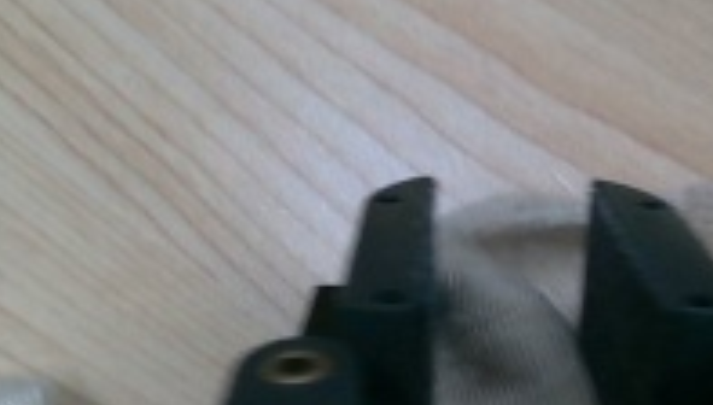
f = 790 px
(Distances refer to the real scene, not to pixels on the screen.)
[request] What is the distance between pixel column 41, row 150 and pixel column 584, row 66, measured point to point?
[reply] Approx. 9.9 cm
[request] I want to know how far pixel column 584, row 66 is from the camera.
[reply] Approx. 14.9 cm
[request] Please estimate how far pixel column 653, row 52 lies from pixel column 678, row 320.
[reply] Approx. 9.5 cm
